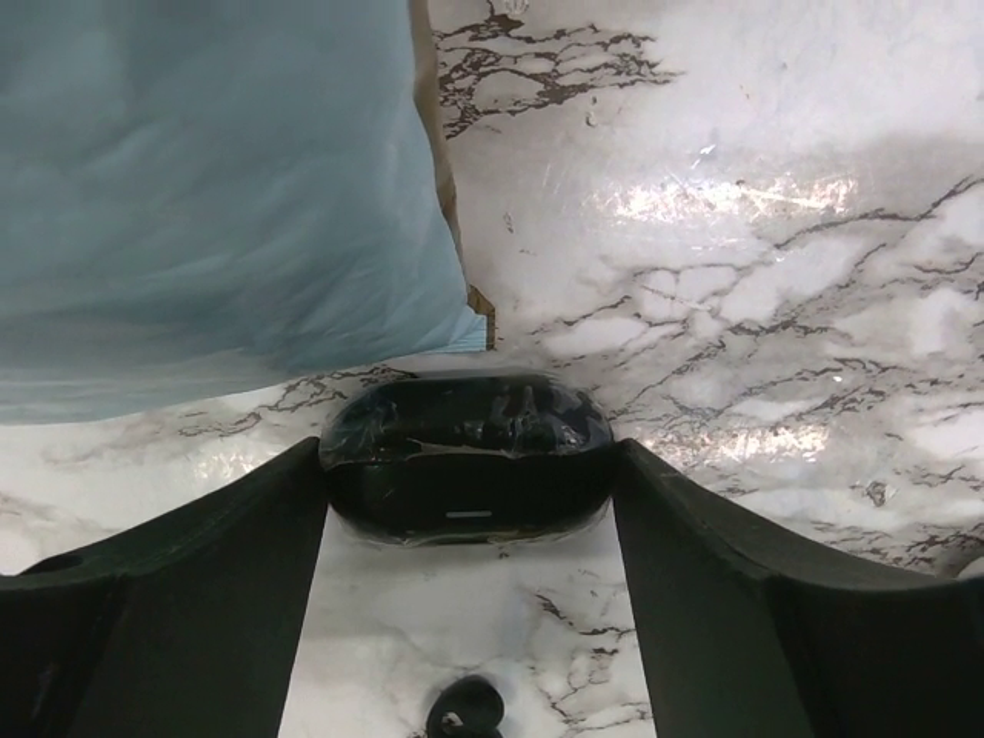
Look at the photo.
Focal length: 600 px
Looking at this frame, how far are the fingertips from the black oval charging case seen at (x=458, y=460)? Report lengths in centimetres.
Around 1.9 cm.
